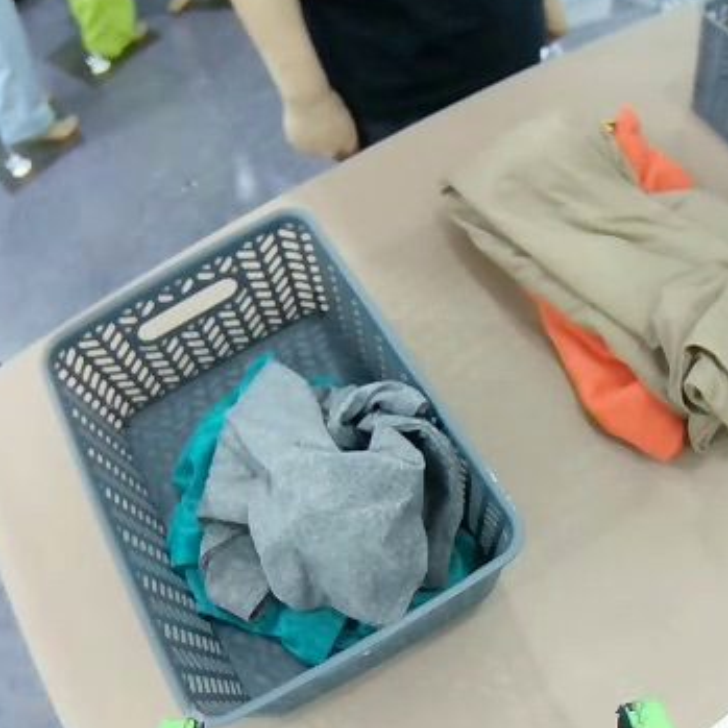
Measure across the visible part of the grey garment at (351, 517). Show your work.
Physical span ~ 17.4 cm
Opposite edges: (210, 476), (452, 547)
Span in pixels = sqrt((452 - 210)**2 + (547 - 476)**2) = 252 px
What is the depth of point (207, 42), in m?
2.08
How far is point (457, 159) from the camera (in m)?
0.68
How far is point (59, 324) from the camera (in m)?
1.73
